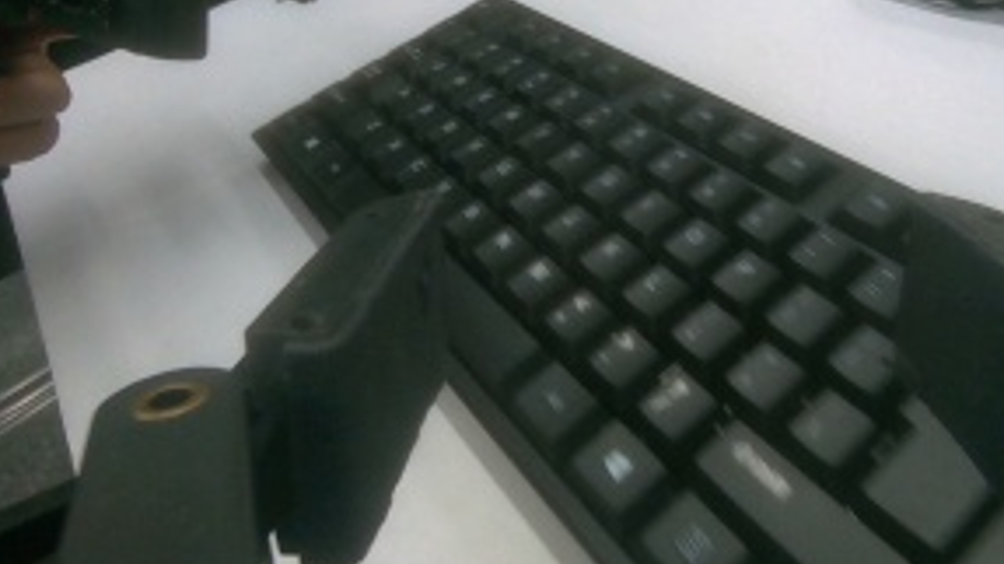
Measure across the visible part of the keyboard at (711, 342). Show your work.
Actual size: about 12.3 cm
Endpoints: (535, 485), (903, 188)
Size in the image = sqrt((903 - 535)^2 + (485 - 188)^2) = 473 px
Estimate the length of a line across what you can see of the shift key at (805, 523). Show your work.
Actual size: about 1.4 cm
Endpoints: (781, 550), (828, 499)
Size in the image = sqrt((828 - 781)^2 + (550 - 499)^2) = 69 px
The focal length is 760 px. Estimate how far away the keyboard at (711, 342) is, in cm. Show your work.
Depth = focal length * actual size / size in the image = 760 * 12.3 / 473 = 19.8 cm
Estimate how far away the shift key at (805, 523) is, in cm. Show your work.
Depth = focal length * actual size / size in the image = 760 * 1.4 / 69 = 15.4 cm
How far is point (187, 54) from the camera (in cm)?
19.8
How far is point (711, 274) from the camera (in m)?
0.202
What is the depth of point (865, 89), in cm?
28.2
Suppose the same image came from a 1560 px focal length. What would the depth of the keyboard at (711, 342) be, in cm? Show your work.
Depth = focal length * actual size / size in the image = 1560 * 12.3 / 473 = 40.6 cm
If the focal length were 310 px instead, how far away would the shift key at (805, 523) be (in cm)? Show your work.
Depth = focal length * actual size / size in the image = 310 * 1.4 / 69 = 6.3 cm
